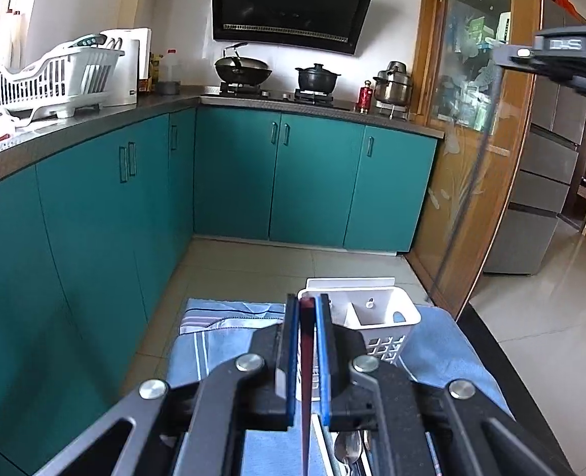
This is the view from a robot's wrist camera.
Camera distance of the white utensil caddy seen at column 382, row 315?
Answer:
About 0.41 m.
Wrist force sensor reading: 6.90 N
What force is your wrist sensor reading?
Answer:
6.90 N
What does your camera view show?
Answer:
It shows a kitchen with teal cabinets, cookware on a dark countertop, and a white plastic holder with cutlery on a blue cloth in front of your gripper.
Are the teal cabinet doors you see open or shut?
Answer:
The teal cabinet doors are shut.
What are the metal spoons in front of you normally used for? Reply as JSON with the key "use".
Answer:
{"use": "eating, serving or stirring food"}
